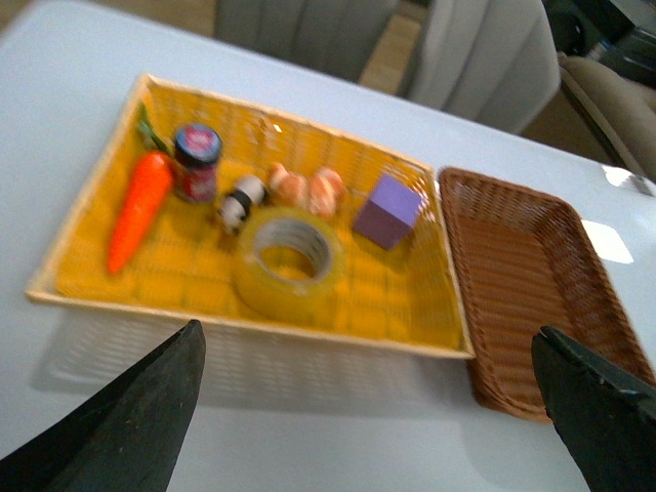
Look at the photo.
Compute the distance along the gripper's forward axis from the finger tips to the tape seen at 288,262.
I'd say 31.4 centimetres.

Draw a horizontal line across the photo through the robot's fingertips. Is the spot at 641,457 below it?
Yes.

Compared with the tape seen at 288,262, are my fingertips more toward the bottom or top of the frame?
The fingertips are closer to the bottom edge than the tape seen at 288,262.

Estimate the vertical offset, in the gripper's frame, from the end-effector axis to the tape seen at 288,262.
Shift 17.1 centimetres down.

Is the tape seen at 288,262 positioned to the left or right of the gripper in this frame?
It's left for the tape seen at 288,262.

